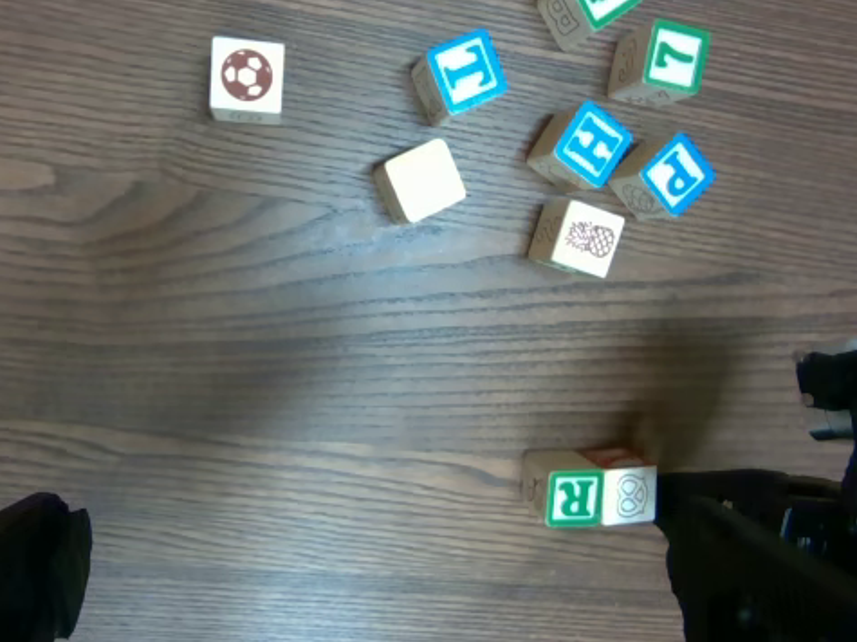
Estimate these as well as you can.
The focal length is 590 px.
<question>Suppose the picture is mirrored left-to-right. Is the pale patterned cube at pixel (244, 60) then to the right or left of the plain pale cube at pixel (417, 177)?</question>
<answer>right</answer>
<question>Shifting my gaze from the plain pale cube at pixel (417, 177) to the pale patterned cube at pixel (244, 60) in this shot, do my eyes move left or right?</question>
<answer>left</answer>
